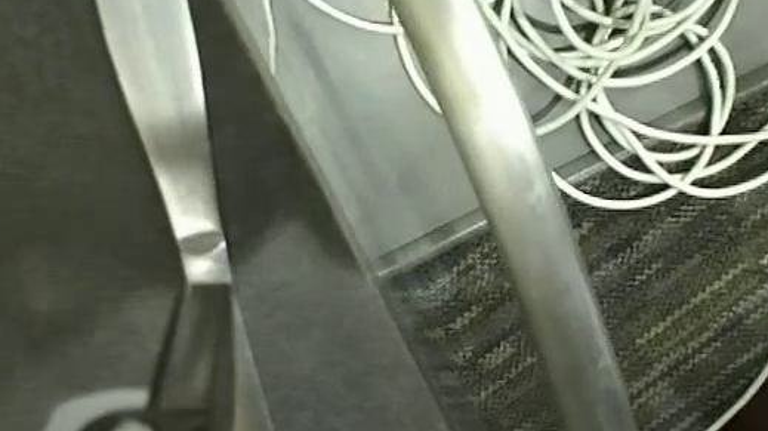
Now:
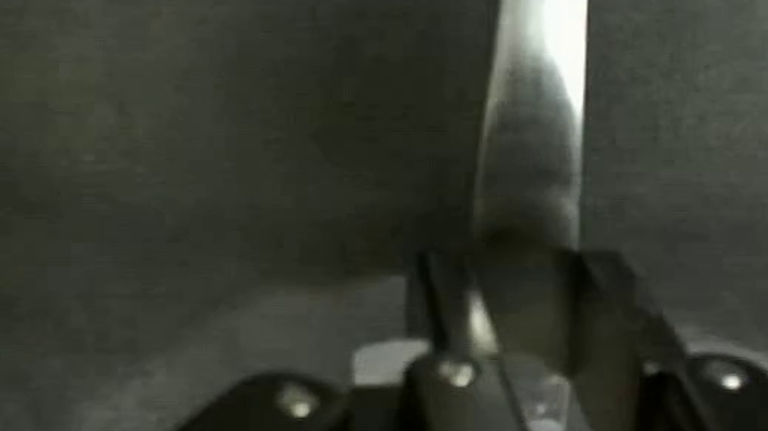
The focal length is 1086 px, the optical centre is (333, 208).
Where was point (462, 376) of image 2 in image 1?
on the gripper
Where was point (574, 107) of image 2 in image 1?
out of view
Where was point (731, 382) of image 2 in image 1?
on the gripper
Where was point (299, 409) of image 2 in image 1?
on the gripper
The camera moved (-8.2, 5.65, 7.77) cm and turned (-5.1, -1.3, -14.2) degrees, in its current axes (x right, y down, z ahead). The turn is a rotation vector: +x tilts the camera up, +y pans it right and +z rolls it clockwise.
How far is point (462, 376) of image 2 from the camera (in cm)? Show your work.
Match in image 1: it moves with the camera, so can't triangulate
Depth by eye ≈ 12.5 cm
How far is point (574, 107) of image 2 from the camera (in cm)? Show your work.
Match in image 1: out of view, so can't triangulate
Depth by eye ≈ 17.8 cm
